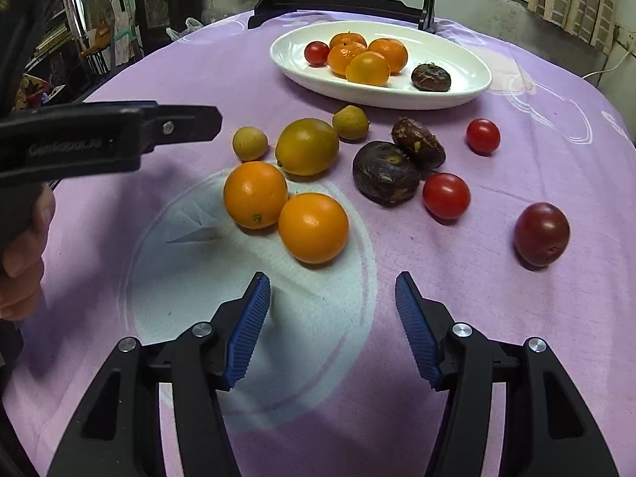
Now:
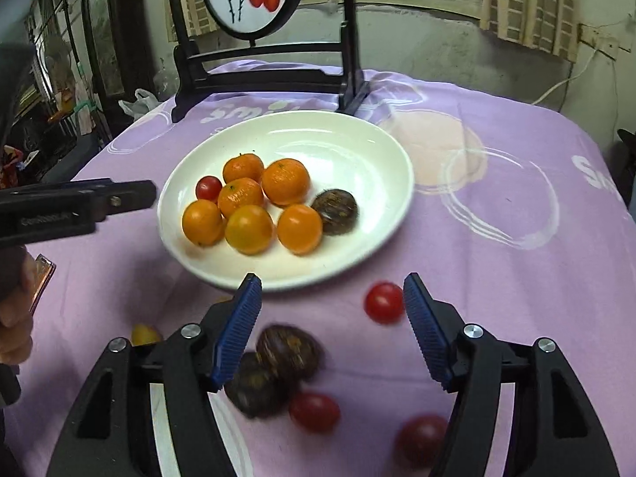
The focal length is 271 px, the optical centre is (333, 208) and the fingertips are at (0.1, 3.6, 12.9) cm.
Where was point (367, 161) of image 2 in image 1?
[448, 63]
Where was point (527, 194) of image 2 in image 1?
[568, 115]
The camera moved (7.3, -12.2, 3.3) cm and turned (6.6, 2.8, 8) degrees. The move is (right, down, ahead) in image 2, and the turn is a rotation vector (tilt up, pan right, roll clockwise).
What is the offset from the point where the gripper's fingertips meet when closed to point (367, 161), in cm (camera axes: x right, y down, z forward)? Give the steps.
In image 1: (448, 63)
Lens distortion: too large to triangulate
Depth by eye ≈ 29.0 cm
Right of the camera ≈ 3.7 cm
Down from the camera ≈ -5.2 cm
From the fingertips = (right, down, depth) - fingertips = (3.7, -5.2, 29.0) - (0.1, 3.6, 12.9) = (3.6, -8.8, 16.1) cm
Would closing now pinch that exact spot? no
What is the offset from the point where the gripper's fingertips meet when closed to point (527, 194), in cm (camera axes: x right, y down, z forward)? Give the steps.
In image 1: (568, 115)
Lens distortion: too large to triangulate
Depth by eye ≈ 24.1 cm
Right of the camera ≈ 21.3 cm
Down from the camera ≈ -1.6 cm
From the fingertips = (right, down, depth) - fingertips = (21.3, -1.6, 24.1) - (0.1, 3.6, 12.9) = (21.2, -5.2, 11.2) cm
Would closing now pinch that exact spot? no
